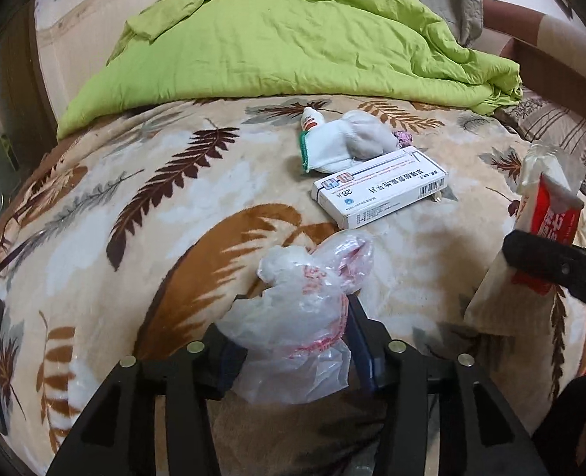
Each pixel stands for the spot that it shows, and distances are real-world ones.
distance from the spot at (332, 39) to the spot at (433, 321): 56 cm
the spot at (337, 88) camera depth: 39 cm
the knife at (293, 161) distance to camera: Not in this picture
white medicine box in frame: Yes
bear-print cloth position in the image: No bear-print cloth in this image
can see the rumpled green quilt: Yes
